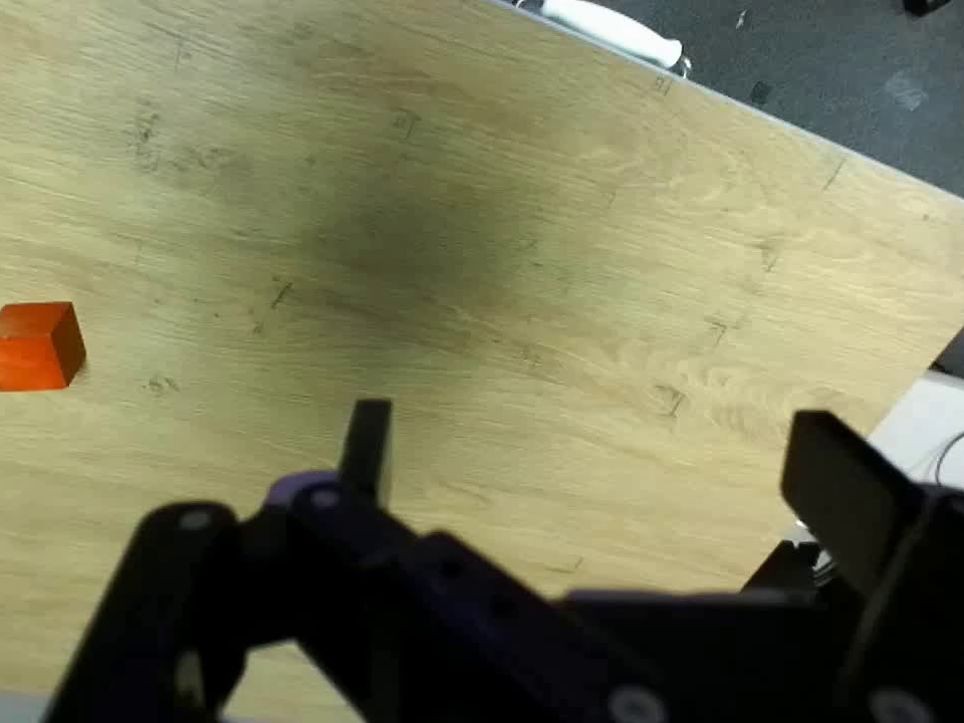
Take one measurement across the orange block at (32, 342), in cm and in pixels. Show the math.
Actual span ≈ 5.2 cm
Endpoints: (31, 303), (34, 390)
Apparent span = √((34 - 31)² + (390 - 303)²) = 87 px
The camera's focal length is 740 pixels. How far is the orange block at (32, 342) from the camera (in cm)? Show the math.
Distance = focal length · actual span / apparent span = 740 · 5.2 / 87 = 44.2 cm
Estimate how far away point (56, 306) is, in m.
0.441
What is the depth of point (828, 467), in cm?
14.4
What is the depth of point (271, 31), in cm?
38.0
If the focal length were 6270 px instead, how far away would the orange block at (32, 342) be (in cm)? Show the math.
Distance = focal length · actual span / apparent span = 6270 · 5.2 / 87 = 374.8 cm
